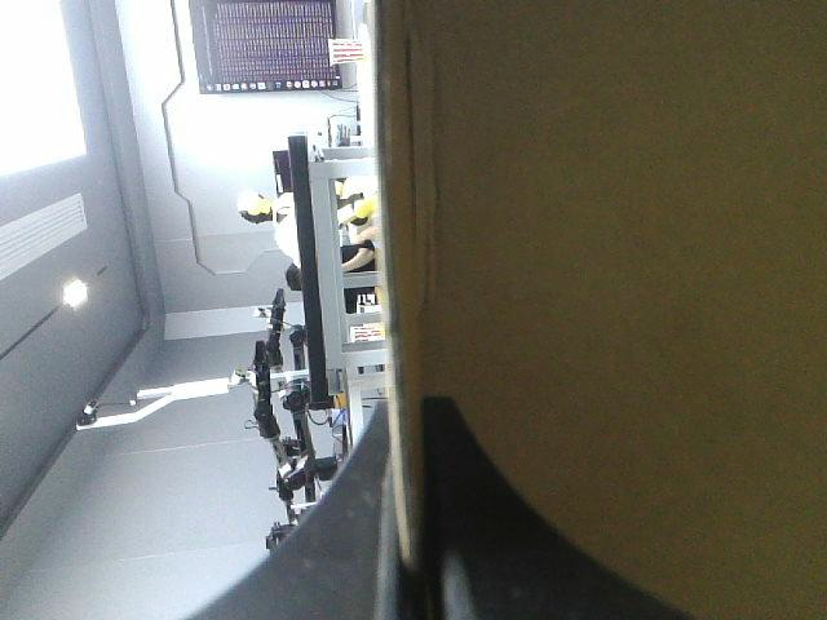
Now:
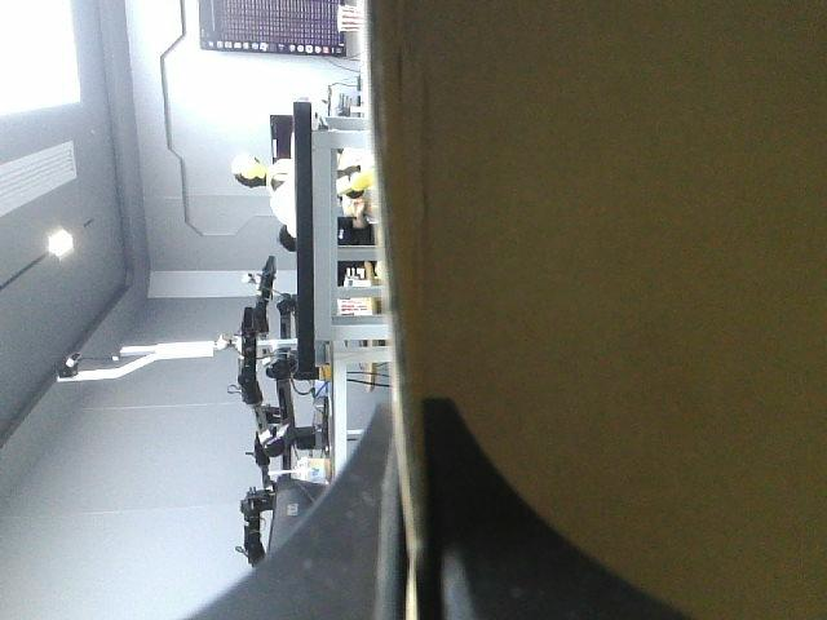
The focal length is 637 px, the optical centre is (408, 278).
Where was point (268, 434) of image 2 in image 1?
[288, 467]
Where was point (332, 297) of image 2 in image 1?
[341, 324]
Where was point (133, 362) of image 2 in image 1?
[151, 404]
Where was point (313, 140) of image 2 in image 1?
[310, 172]
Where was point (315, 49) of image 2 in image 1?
[312, 84]
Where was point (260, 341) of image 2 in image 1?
[274, 374]
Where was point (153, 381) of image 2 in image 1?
[173, 423]
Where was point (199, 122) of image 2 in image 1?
[203, 164]
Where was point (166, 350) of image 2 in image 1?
[182, 390]
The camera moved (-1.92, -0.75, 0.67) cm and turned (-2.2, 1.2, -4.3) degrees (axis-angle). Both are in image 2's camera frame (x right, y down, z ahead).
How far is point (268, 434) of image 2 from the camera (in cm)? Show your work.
In image 1: (288, 467)
Lens distortion: small
Corrected for the turn = (288, 467) rotated by (2.2, -1.2, 4.3) degrees = (263, 432)
Parallax in x = 263 - 268 = -5 px, too small to triangulate
Depth by eye ≈ 206.8 cm
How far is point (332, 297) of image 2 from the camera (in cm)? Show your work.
In image 1: (341, 324)
Lens distortion: small
Corrected for the turn = (341, 324) rotated by (2.2, -1.2, 4.3) degrees = (325, 294)
Parallax in x = 325 - 332 = -7 px, too small to triangulate
Depth by eye ≈ 174.8 cm
